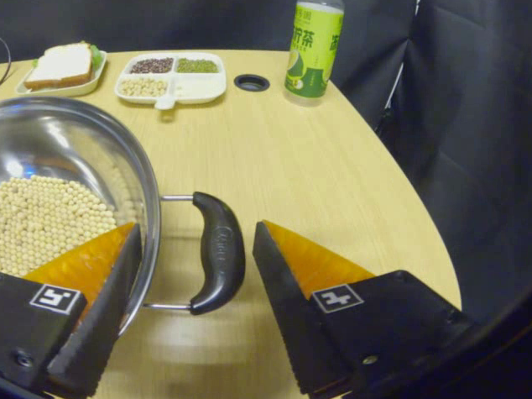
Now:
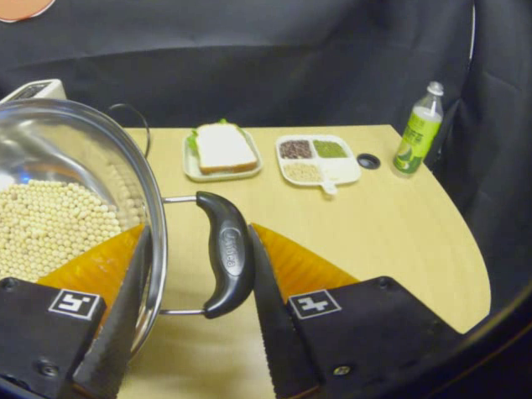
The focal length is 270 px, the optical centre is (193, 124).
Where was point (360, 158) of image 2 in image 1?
[242, 79]
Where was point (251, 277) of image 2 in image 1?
on the gripper
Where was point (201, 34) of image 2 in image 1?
out of view
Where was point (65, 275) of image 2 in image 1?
on the gripper
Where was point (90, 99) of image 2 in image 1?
out of view
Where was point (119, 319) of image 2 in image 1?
on the gripper
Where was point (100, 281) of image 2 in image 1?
on the gripper
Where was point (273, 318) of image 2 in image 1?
on the gripper
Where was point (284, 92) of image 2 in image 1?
[169, 20]
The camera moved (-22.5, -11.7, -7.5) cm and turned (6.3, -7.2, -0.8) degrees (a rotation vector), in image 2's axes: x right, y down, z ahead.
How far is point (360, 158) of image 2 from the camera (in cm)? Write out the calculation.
Same point in image 1: (242, 79)
Lens distortion: too large to triangulate
Depth ≈ 49.0 cm
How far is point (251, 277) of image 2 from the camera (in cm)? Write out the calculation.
Same point in image 1: it moves with the camera, so can't triangulate
Depth ≈ 9.8 cm
